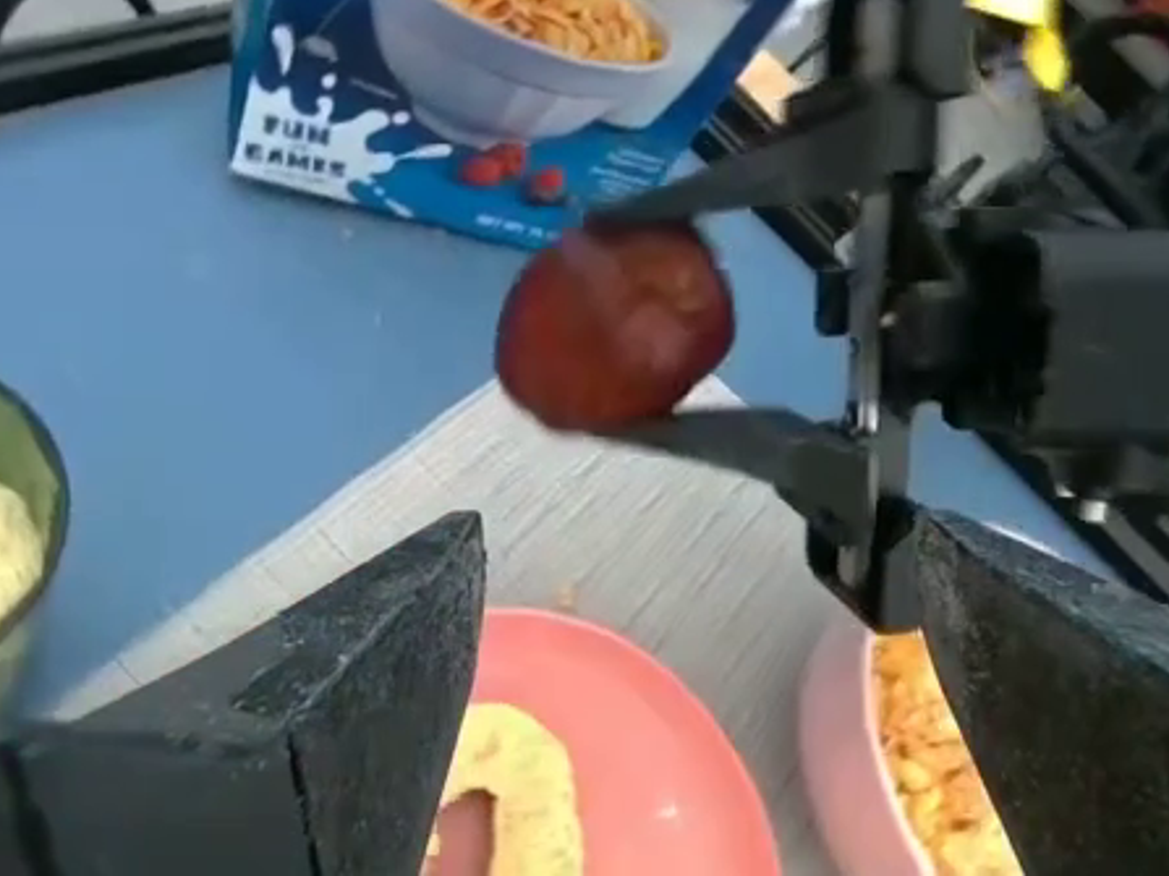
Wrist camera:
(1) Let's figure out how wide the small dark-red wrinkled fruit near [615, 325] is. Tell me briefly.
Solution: 0.067 metres, roughly.
